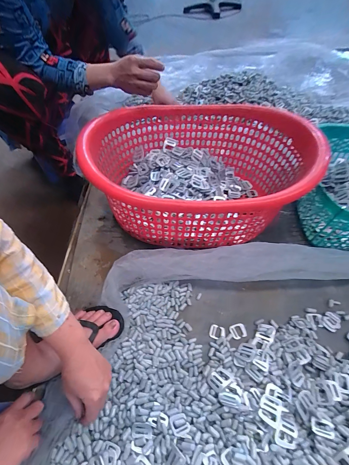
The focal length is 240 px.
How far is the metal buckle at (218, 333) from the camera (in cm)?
51.1
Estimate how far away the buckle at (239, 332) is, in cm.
51.4
